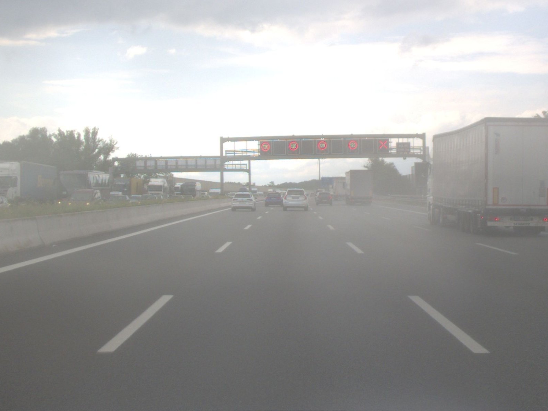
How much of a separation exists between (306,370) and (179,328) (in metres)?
3.42

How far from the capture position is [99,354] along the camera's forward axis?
11052 mm

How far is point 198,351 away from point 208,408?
2.87m

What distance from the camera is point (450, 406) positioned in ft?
27.4

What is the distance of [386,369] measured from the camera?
1018cm

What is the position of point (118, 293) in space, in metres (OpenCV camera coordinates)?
(-2.31, 1.30, 17.45)

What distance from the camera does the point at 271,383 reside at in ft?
30.8

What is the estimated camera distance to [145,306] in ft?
51.0

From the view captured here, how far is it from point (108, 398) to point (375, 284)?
11206mm

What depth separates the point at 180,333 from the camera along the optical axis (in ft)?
41.6

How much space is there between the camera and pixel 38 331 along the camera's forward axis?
1283cm

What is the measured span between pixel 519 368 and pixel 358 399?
2.26 m

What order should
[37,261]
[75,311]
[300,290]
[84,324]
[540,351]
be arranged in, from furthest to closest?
1. [37,261]
2. [300,290]
3. [75,311]
4. [84,324]
5. [540,351]

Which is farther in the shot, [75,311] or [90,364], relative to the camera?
[75,311]

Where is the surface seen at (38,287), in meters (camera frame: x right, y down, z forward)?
(-3.73, 1.28, 18.65)

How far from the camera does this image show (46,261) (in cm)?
2519

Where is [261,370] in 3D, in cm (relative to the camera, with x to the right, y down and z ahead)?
(-10, 140, 1004)

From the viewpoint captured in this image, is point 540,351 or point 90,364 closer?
point 90,364

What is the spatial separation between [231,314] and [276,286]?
175 inches

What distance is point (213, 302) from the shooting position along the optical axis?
16.2m

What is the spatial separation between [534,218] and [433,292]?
69.4 ft

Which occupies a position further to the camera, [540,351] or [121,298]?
[121,298]

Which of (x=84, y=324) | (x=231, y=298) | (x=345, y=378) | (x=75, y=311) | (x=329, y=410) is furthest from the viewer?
(x=231, y=298)
